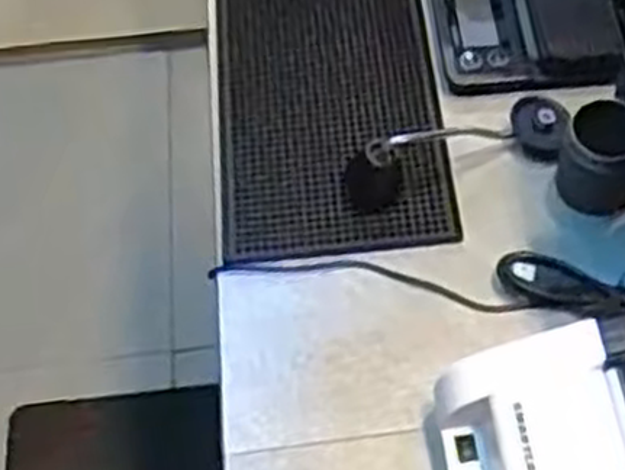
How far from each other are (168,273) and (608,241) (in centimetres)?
116.2

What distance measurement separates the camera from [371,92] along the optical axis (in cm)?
84.4

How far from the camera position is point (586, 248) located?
65.2 cm

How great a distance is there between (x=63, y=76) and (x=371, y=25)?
1168 millimetres

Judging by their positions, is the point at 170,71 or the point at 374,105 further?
the point at 170,71

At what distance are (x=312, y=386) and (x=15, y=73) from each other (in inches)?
56.04

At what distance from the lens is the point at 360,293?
2.133ft

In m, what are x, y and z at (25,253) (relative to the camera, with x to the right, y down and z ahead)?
(-0.485, 0.030, 1.855)

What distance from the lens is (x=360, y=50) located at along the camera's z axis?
837mm

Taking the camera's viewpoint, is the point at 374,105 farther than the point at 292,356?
Yes

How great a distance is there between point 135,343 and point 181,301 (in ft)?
0.31

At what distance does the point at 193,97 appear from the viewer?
72.42 inches

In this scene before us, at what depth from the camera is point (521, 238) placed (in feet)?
2.15

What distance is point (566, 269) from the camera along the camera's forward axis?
25.12 inches

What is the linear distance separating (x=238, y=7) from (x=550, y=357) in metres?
0.43

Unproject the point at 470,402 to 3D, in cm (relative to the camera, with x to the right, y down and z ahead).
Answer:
(8.2, 8.7, 54.4)

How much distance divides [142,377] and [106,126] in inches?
18.65

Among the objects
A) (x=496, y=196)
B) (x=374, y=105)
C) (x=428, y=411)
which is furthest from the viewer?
(x=374, y=105)

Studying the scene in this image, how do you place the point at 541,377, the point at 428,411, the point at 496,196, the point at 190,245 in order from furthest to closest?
the point at 190,245
the point at 496,196
the point at 428,411
the point at 541,377

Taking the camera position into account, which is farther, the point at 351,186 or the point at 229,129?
the point at 229,129

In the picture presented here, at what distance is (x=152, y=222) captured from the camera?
5.953 ft

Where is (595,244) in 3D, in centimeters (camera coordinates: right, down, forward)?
(17.8, 0.6, 65.4)

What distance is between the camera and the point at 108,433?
159.6cm
